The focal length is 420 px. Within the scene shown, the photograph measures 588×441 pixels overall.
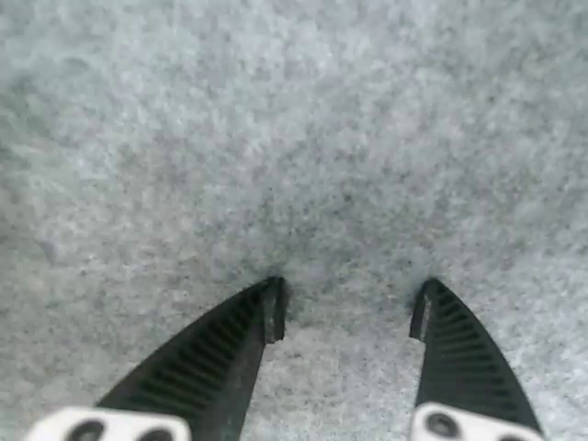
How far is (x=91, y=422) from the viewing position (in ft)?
0.255

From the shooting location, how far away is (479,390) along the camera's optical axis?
7.7cm

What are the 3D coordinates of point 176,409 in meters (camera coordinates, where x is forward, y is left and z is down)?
(0.090, 0.024, 0.041)

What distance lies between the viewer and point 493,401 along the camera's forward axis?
0.075 m

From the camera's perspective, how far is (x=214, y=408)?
94mm

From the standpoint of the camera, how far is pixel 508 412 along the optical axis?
2.86 inches

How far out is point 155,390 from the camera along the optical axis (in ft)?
0.299

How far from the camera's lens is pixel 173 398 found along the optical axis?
91 millimetres

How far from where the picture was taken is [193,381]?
0.318 feet

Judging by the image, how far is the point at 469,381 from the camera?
79 mm
